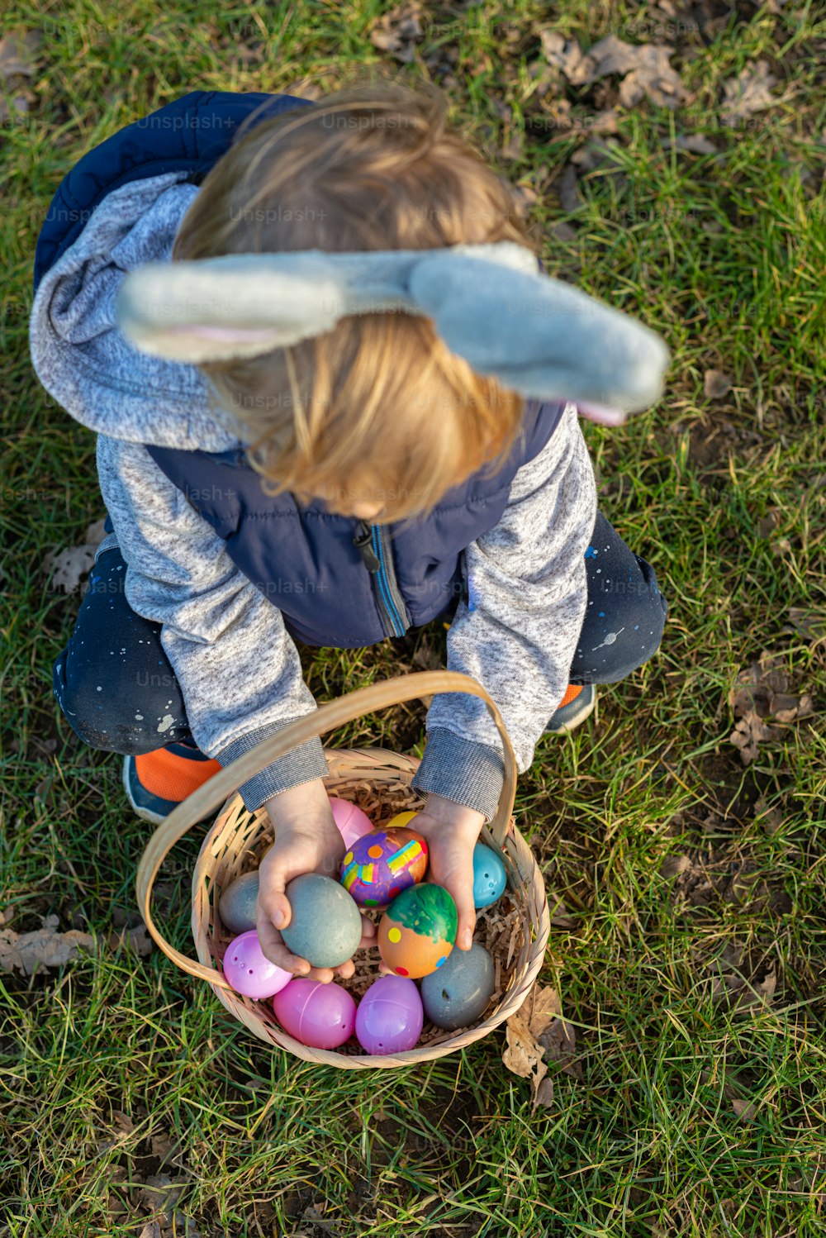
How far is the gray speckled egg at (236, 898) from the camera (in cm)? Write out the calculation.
Endpoints: (241, 875), (237, 934)
True size ≈ 14.0 cm
Apparent size = √((241 - 237)² + (934 - 875)²) = 59 px
Focal length ≈ 1010 px
Distance from the camera = focal length × true size / apparent size = 1010 × 14.0 / 59 = 239.7 cm
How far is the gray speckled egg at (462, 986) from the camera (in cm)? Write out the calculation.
Endpoints: (454, 946), (454, 1029)
True size ≈ 18.7 cm
Apparent size = 1029 - 946 = 83 px
Distance from the camera = focal length × true size / apparent size = 1010 × 18.7 / 83 = 227.6 cm
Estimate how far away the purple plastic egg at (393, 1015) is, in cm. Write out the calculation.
Endpoints: (389, 974), (389, 1054)
True size ≈ 17.7 cm
Apparent size = 1054 - 974 = 80 px
Distance from the camera = focal length × true size / apparent size = 1010 × 17.7 / 80 = 223.5 cm
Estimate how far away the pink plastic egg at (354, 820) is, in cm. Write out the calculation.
Endpoints: (331, 797), (350, 847)
True size ≈ 12.9 cm
Apparent size = √((350 - 331)² + (847 - 797)²) = 53 px
Distance from the camera = focal length × true size / apparent size = 1010 × 12.9 / 53 = 245.8 cm
